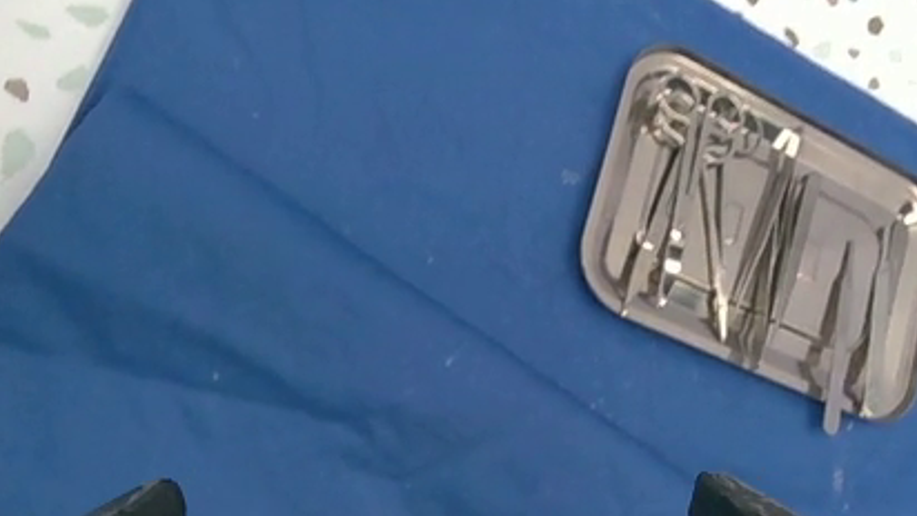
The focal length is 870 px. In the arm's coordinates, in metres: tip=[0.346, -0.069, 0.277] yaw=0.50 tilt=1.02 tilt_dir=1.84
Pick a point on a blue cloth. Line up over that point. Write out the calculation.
Blue cloth: pixel (286, 288)
Going straight down, the gripper lands at: (254, 471)
Offset right in the picture ≈ 0.011 m
Offset up in the picture ≈ 0.084 m
Picture right, in the arm's axes = (cos(yaw), sin(yaw)) = (cos(0.50), sin(0.50)) = (0.878, 0.479)
Picture up, in the arm's axes = (-sin(yaw), cos(yaw)) = (-0.479, 0.878)
Move = offset right × picture right + offset up × picture up = 0.011 × (0.878, 0.479) + 0.084 × (-0.479, 0.878) = (-0.031, 0.079) m
New position = tip + move = (0.346, -0.069) + (-0.031, 0.079) = (0.315, 0.010) m
Length of the move = √((-0.031)² + 0.079²) = 0.085 m
Lined up before the move (within 0.02 m)? 0.085 ≥ 0.02, so no
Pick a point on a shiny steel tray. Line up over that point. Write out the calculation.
Shiny steel tray: pixel (746, 232)
Going straight down, the gripper lands at: (254, 471)
Offset right in the picture ≈ 0.276 m
Offset up in the picture ≈ 0.140 m
Picture right, in the arm's axes = (cos(yaw), sin(yaw)) = (cos(0.50), sin(0.50)) = (0.878, 0.479)
Picture up, in the arm's axes = (-sin(yaw), cos(yaw)) = (-0.479, 0.878)
Move = offset right × picture right + offset up × picture up = 0.276 × (0.878, 0.479) + 0.140 × (-0.479, 0.878) = (0.175, 0.255) m
New position = tip + move = (0.346, -0.069) + (0.175, 0.255) = (0.521, 0.186) m
Length of the move = √(0.175² + 0.255²) = 0.309 m
Lined up before the move (within 0.02 m)? 0.309 ≥ 0.02, so no
